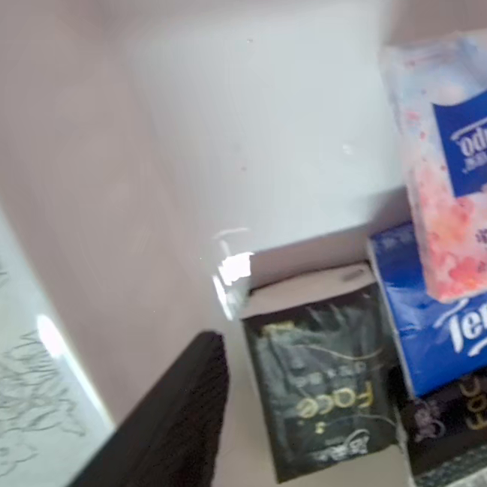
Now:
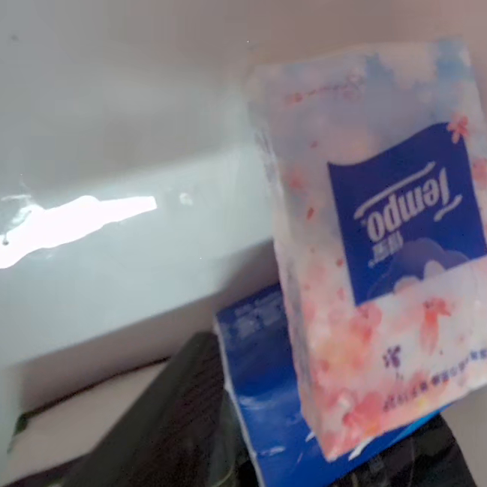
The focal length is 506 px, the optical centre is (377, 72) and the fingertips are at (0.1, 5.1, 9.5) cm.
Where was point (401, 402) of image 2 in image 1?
out of view
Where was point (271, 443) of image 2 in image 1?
[408, 323]
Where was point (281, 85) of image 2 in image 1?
[400, 56]
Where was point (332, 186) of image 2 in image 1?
[435, 118]
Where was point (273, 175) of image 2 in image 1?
[398, 117]
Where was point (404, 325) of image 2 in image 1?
out of view
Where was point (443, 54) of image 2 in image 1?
out of view
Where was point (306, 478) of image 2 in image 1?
[436, 363]
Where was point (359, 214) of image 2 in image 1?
[455, 137]
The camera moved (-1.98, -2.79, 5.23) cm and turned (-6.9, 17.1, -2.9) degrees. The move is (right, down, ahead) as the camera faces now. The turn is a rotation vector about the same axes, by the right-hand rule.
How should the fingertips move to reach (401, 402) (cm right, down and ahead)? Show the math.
Same point in image 1: out of view, so can't triangulate
Depth: about 10.5 cm
Right of the camera: about 0.5 cm
Down from the camera: about 6.4 cm
Offset = (right, down, depth) - fingertips = (0.5, 6.4, 10.5) - (0.1, 5.1, 9.5) = (0.4, 1.3, 1.0) cm
Would the fingertips close on that exact spot? maybe
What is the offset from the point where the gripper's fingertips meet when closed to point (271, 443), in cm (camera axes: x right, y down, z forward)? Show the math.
Same point in image 1: (408, 323)
Lens distortion: small
Corrected for the turn = (408, 323) rotated by (6.9, -17.1, 2.9) degrees = (246, 254)
Parallax in y = 254 - 443 = -189 px
Pixels from centre = 254 - 72 = 182 px
Depth = (focal length * move down - pixels from centre * move ahead) / parallax = (506 * (-2.79) - 182 * 5.23) / (-189) = (-1411.74 - 951.86) / (-189) = -2363.6 / (-189) = 12.5 cm
Right of the camera: about -2.6 cm
Down from the camera: about 8.6 cm
Offset = (right, down, depth) - fingertips = (-2.6, 8.6, 12.5) - (0.1, 5.1, 9.5) = (-2.7, 3.5, 3.0) cm
Would the fingertips close on that exact spot? no
